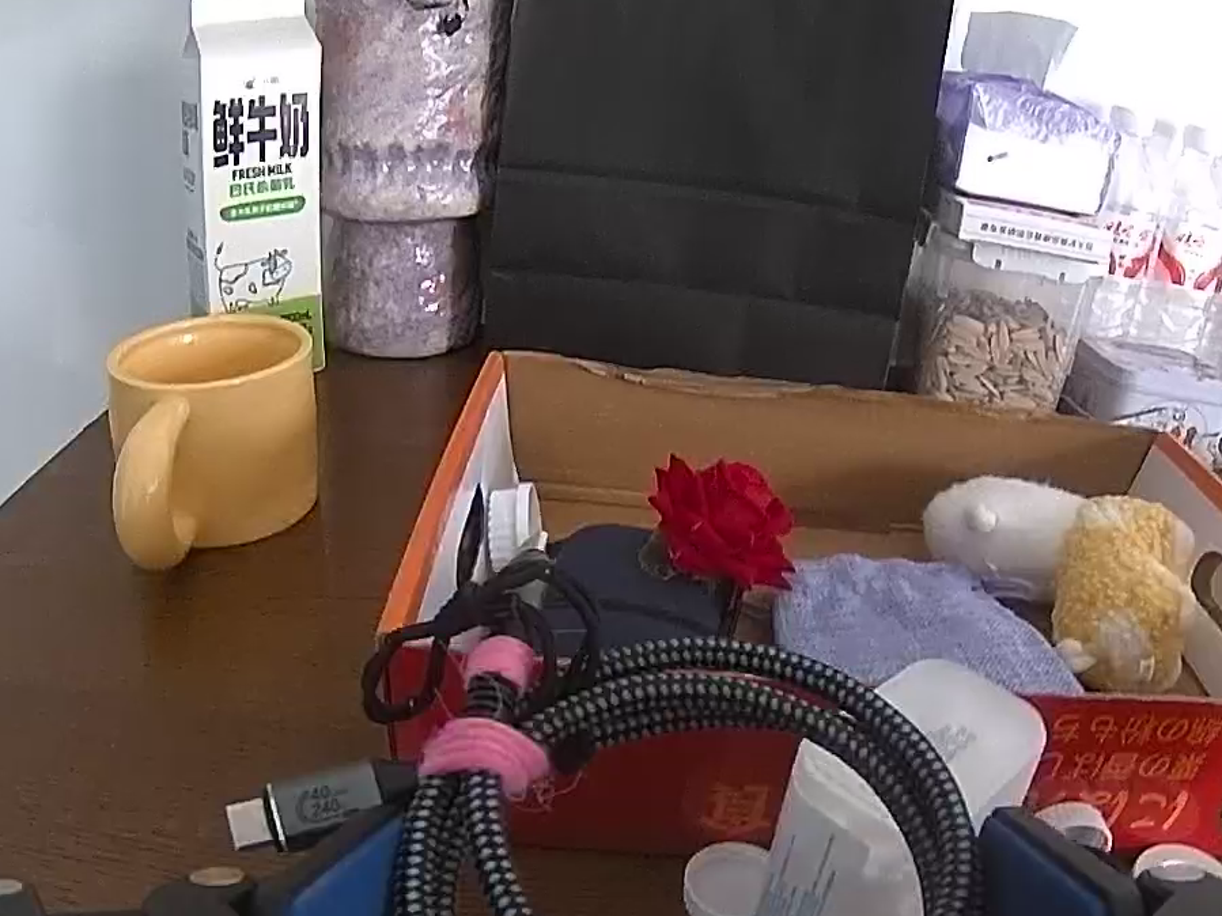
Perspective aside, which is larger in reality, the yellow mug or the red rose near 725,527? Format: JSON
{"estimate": "yellow mug"}
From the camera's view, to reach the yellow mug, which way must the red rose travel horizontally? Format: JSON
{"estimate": "left"}
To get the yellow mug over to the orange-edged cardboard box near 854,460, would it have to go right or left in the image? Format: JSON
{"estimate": "right"}
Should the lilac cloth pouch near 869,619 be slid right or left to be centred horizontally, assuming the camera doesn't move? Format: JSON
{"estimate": "left"}
